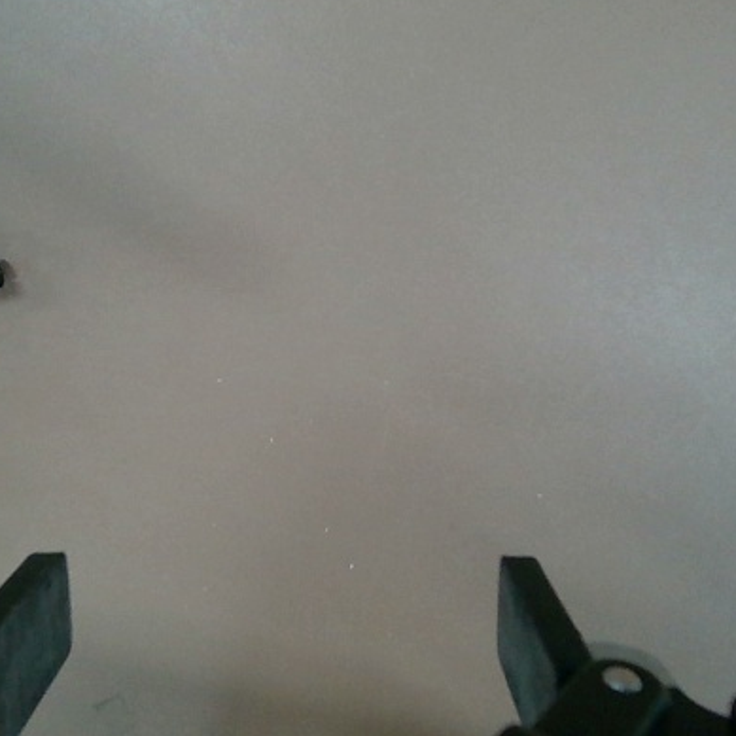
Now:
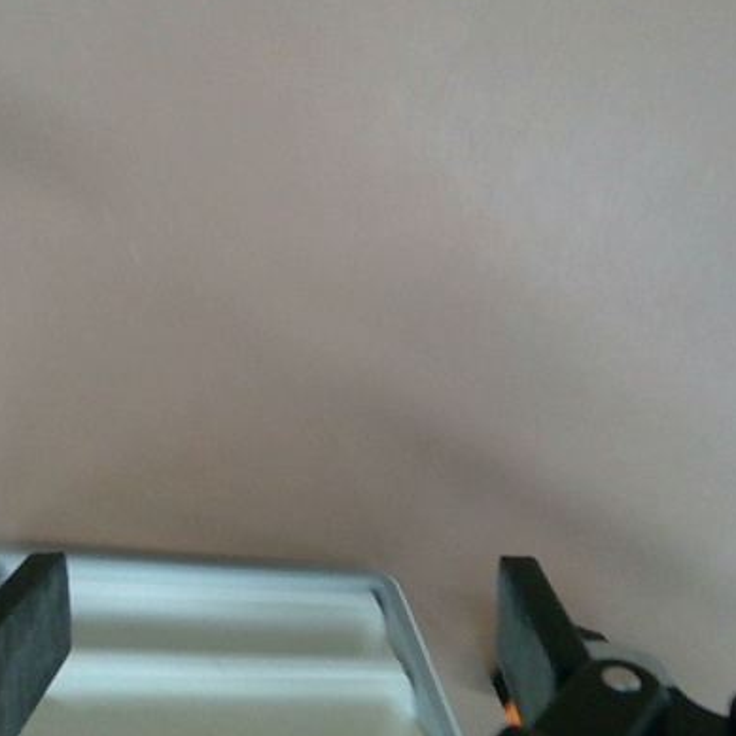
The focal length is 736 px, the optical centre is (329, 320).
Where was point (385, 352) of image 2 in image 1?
hidden
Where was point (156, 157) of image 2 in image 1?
[375, 465]
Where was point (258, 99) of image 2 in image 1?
[484, 409]
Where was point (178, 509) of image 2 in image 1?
out of view
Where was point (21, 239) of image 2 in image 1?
[237, 538]
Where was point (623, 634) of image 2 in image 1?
out of view
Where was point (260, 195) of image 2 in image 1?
[482, 505]
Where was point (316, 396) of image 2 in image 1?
hidden
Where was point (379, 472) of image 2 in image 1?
out of view
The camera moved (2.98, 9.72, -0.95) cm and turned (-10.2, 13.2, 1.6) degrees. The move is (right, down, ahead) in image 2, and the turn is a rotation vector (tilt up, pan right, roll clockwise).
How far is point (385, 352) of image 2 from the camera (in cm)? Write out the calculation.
Same point in image 1: hidden, so can't triangulate
Estimated depth ~ 47.2 cm
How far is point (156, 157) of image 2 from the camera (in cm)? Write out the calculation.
Same point in image 1: (375, 465)
Lens distortion: small
Without the rotation = (375, 465) rotated by (10.2, -13.2, -1.6) degrees = (207, 334)
Shift in y = 334 - 157 = 177 px
Pixels from centre = 334 - 320 = 14 px
Depth = (focal length * move down - pixels from centre * move ahead) / shift = (736 * 9.72 - 14 * (-0.95)) / 177 = (7153.92 - (-13.3)) / 177 = 7167.22 / 177 = 40.5 cm
